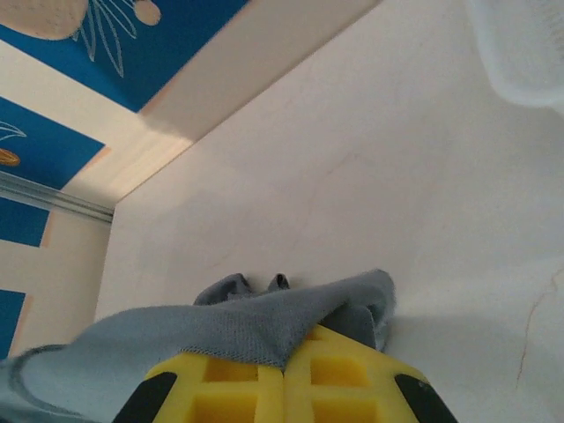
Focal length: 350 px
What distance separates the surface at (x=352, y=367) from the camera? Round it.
approximately 0.07 m
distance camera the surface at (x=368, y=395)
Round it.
approximately 0.06 m
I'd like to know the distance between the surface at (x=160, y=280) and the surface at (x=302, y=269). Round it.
approximately 0.33 m
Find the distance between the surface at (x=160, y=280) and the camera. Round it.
approximately 0.64 m
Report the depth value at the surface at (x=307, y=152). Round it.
approximately 0.48 m
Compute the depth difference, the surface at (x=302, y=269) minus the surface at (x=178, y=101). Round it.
approximately -0.20 m
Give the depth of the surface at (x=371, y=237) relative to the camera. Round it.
approximately 0.37 m
